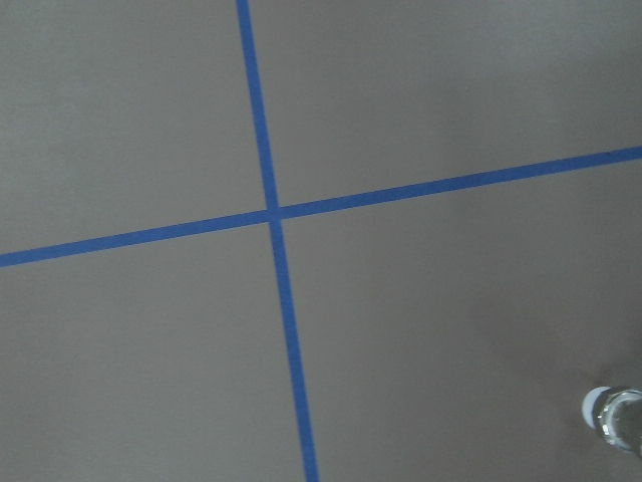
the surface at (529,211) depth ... 14.4 inches
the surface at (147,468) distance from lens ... 14.0 inches
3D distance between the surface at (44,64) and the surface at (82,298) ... 7.8 inches
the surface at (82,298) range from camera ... 14.5 inches
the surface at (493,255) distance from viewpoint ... 14.3 inches
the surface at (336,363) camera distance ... 14.1 inches
